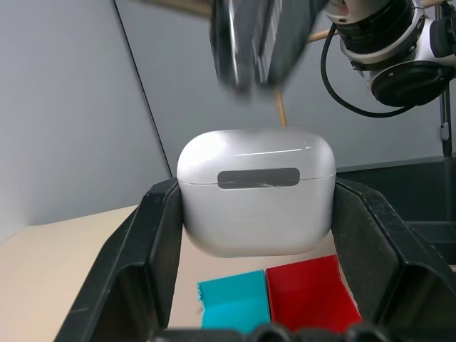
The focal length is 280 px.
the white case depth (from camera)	9 centimeters.
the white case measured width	5 centimeters.
